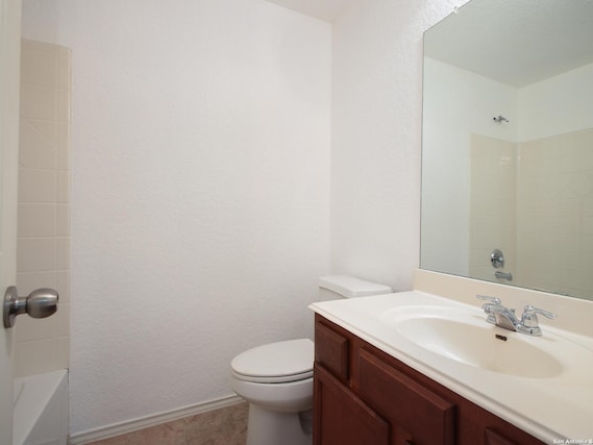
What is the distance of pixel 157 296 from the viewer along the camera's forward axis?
4.88ft

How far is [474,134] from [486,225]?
365 mm

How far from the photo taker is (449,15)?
1097 millimetres

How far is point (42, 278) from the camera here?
1300mm

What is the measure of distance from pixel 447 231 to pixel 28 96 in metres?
1.90

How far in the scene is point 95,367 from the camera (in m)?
1.37

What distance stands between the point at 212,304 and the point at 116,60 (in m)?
1.33

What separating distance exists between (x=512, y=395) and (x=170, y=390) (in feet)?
5.18

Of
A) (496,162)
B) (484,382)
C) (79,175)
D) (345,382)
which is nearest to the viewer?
(484,382)

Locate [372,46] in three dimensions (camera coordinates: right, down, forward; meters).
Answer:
(0.42, -0.96, 1.50)

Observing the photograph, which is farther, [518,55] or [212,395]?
[212,395]

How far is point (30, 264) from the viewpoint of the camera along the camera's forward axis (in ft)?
4.22

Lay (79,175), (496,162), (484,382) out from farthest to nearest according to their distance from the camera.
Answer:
1. (79,175)
2. (496,162)
3. (484,382)

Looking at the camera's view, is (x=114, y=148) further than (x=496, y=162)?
Yes

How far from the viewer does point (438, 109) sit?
3.83 ft

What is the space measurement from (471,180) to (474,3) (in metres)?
0.66

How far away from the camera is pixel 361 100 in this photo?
1584 millimetres

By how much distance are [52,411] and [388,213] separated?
165 cm

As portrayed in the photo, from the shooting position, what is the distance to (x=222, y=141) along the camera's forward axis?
5.26 ft

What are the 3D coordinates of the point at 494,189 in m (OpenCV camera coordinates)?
(0.72, -0.12, 0.98)

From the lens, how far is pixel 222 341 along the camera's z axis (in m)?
1.61

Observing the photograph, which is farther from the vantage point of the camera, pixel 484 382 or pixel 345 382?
pixel 345 382

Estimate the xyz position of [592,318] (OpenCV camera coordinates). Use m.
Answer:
(0.76, 0.25, 0.68)
